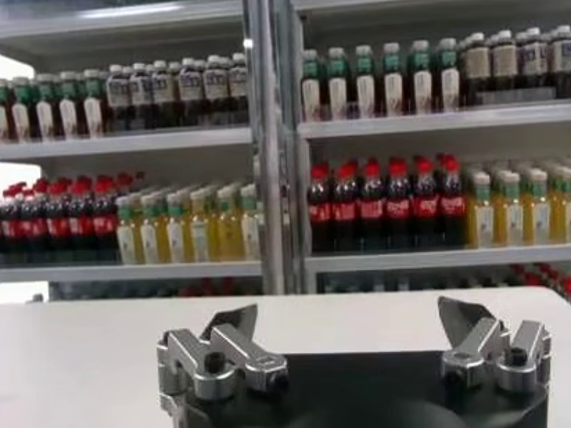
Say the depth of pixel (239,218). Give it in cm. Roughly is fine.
Approximately 128 cm.

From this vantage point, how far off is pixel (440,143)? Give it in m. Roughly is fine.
Approximately 1.41 m.

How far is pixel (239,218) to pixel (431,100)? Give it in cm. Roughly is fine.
Approximately 60 cm.

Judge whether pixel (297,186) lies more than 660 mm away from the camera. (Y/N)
Y.

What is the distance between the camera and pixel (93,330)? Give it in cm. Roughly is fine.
Approximately 65 cm.

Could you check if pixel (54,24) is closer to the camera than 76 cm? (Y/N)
N.

